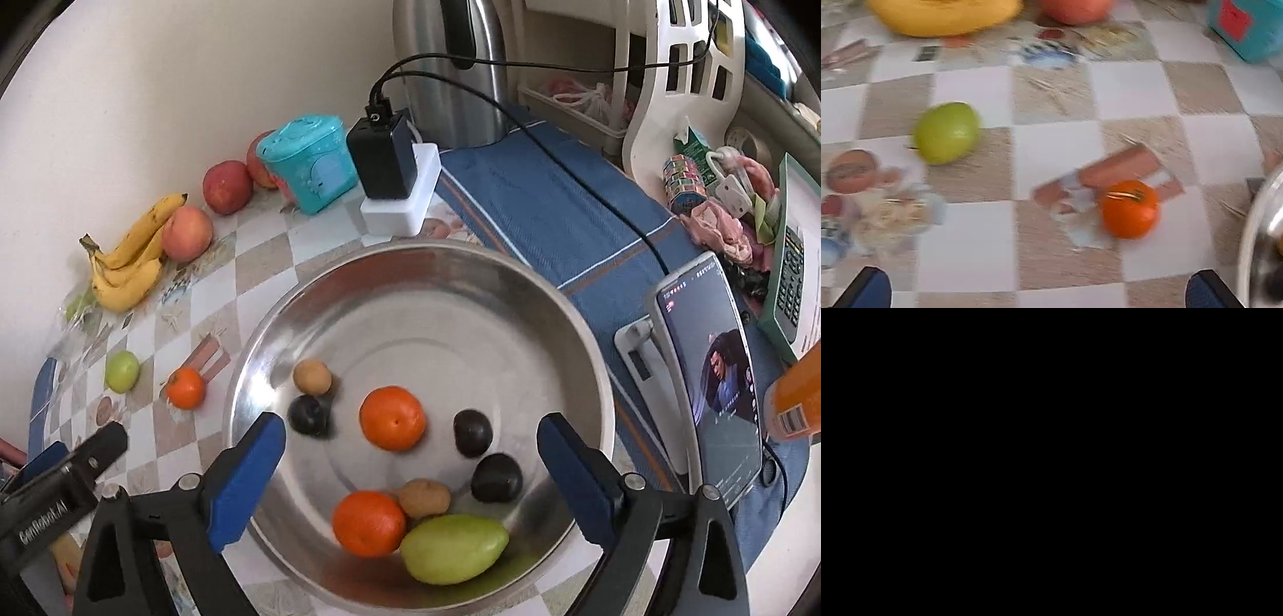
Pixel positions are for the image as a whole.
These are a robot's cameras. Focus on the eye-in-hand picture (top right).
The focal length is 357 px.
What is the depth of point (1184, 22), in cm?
32.6
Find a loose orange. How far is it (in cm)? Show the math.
Pixel: (1129, 208)
Edges: (1098, 209), (1160, 209)
Apparent size = 1160 − 1098 = 62 px
Real size ≈ 3.8 cm
Depth = focal length × real size ÷ apparent size = 357 × 3.8 ÷ 62 = 21.9 cm
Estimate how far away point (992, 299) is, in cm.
20.8
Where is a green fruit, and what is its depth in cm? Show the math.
Pixel: (947, 132)
Edges: (912, 144), (980, 122)
Apparent size = √((980 − 912)² + (144 − 122)²) = 71 px
Real size ≈ 4.9 cm
Depth = focal length × real size ÷ apparent size = 357 × 4.9 ÷ 71 = 24.6 cm
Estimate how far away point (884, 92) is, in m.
0.293
